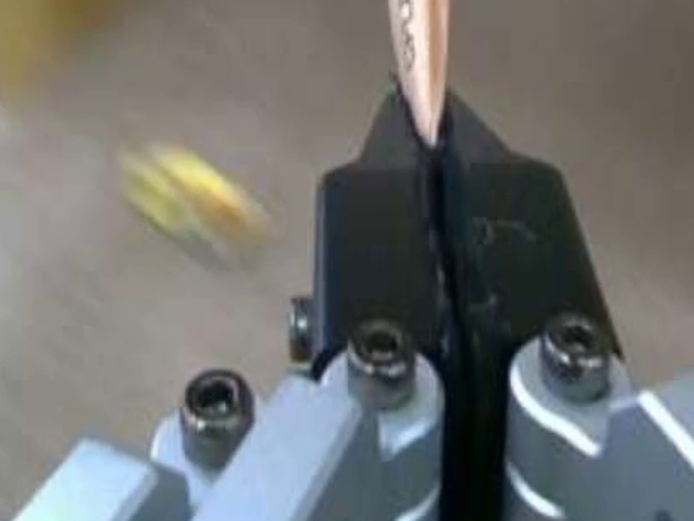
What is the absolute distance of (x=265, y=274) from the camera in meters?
0.63

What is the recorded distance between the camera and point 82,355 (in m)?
0.61

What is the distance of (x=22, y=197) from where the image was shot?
0.72 meters

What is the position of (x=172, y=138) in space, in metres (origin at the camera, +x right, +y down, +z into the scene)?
(-0.160, -0.084, 0.743)

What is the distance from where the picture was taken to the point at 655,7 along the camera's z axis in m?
0.77

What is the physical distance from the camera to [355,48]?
0.79m

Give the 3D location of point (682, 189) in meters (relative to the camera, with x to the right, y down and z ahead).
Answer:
(0.256, -0.041, 0.623)

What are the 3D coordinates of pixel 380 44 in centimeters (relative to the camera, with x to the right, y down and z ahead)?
(3.2, -15.8, 78.9)

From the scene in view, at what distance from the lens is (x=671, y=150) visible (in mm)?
650

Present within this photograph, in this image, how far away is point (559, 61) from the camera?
0.74 meters

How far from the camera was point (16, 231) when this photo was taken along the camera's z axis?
2.277 feet

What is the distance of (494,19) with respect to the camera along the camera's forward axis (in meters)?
0.79

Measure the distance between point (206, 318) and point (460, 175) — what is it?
50.5 centimetres
